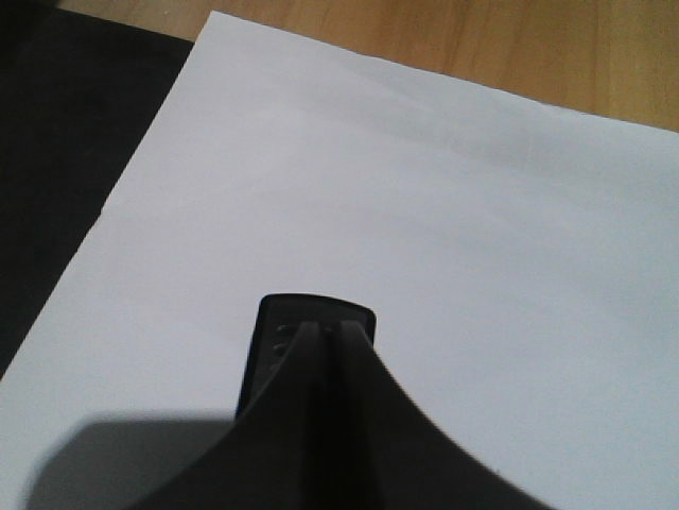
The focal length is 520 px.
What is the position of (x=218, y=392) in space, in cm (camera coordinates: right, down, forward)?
(-3.8, 5.7, 18.5)

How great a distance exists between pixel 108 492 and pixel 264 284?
0.087 m

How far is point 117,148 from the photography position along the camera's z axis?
224mm

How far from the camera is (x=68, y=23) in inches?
9.93

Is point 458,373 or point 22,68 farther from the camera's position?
point 22,68

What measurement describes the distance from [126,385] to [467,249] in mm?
140

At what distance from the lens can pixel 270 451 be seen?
0.231ft

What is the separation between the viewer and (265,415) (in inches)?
3.13

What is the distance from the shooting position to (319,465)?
72mm

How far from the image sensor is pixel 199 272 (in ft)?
0.694

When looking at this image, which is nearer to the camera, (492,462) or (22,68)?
(492,462)

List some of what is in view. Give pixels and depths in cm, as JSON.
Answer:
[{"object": "paper", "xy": [425, 214], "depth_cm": 22.3}]

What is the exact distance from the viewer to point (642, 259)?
8.37 inches

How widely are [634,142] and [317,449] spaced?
22.7 cm

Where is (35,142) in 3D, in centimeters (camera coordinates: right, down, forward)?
(-12.4, -3.8, 22.4)

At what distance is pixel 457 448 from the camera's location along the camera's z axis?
0.236ft

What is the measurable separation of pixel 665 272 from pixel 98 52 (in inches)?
10.34

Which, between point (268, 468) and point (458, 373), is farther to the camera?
point (458, 373)
